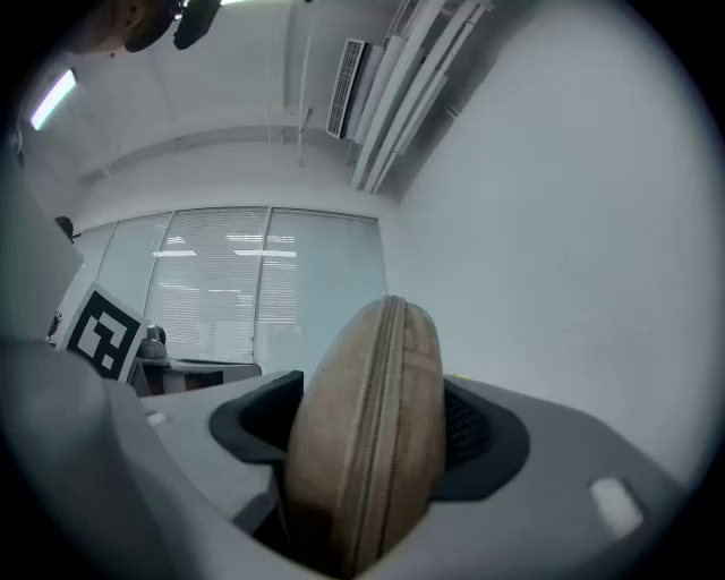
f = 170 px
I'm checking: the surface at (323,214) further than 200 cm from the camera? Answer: no
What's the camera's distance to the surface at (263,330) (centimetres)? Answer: Around 112.3 cm.
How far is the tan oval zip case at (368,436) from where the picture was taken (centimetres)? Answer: Approximately 5.5 cm.
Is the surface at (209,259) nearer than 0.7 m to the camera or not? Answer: no
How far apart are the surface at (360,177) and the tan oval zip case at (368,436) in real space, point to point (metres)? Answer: 1.969 m
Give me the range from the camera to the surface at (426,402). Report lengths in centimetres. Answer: 6.8 cm.
